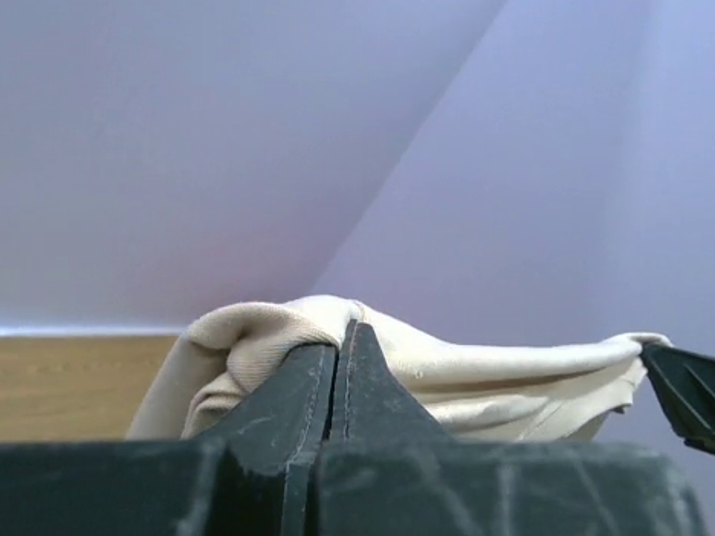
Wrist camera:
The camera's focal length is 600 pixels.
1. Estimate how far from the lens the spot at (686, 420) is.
44.9 cm.
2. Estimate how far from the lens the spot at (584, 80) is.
90.4 cm.
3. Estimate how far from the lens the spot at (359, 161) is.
105.1 cm.
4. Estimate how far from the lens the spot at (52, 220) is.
78.0 cm.
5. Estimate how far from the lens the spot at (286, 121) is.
89.4 cm.
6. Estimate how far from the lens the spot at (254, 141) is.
88.5 cm.
